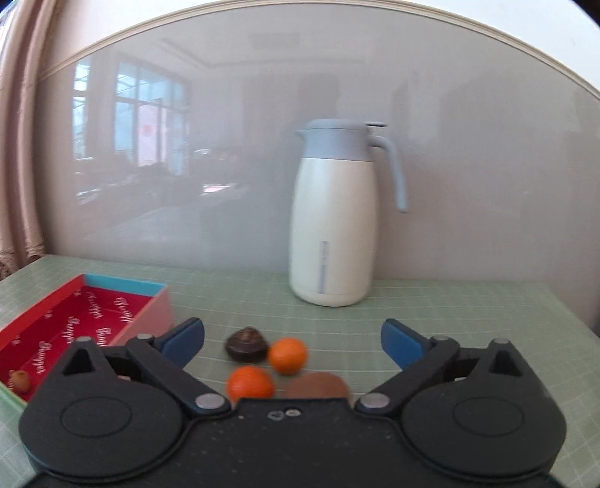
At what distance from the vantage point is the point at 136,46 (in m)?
0.399

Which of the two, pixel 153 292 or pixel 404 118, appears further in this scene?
pixel 404 118

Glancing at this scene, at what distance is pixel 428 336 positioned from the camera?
12.85 inches

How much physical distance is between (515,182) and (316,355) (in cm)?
50.4

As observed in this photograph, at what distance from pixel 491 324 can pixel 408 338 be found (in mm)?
352

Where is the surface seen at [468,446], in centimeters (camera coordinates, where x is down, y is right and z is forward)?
(3.7, 3.4, 3.7)

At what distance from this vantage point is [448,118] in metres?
0.401

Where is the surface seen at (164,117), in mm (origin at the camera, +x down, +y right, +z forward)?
(-268, -254, 451)

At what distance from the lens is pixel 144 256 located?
1.791 feet

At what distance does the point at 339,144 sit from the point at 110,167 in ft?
1.602

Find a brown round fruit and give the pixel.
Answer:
(318, 386)

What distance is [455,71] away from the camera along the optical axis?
0.368 m

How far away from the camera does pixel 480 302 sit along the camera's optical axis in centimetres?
39.9

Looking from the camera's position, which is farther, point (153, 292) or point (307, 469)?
point (153, 292)

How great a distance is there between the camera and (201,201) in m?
0.498

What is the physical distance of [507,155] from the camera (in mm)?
403

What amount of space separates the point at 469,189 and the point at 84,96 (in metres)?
0.864

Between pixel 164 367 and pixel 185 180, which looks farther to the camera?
pixel 185 180

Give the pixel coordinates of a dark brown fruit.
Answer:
[245,344]
